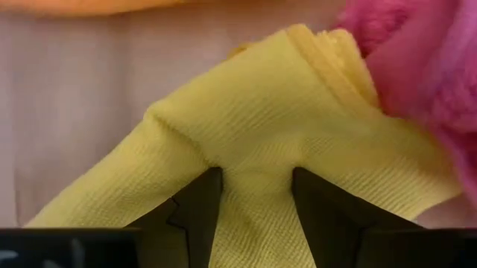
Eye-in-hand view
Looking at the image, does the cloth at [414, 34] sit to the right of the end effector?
yes
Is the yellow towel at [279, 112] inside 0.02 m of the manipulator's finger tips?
no
